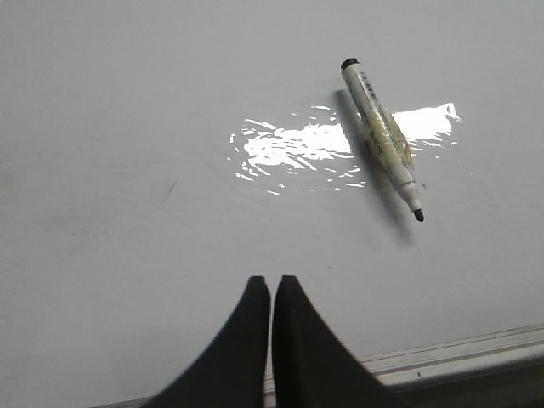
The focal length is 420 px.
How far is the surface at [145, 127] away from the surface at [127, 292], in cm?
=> I'd say 11.0 cm.
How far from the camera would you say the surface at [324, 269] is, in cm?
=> It's about 25.3 cm away.
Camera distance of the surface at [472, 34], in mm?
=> Depth: 337 mm.
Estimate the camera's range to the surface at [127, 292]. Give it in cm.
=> About 24.3 cm from the camera.
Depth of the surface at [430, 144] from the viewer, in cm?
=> It's about 29.4 cm away.
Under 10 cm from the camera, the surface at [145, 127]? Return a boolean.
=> False
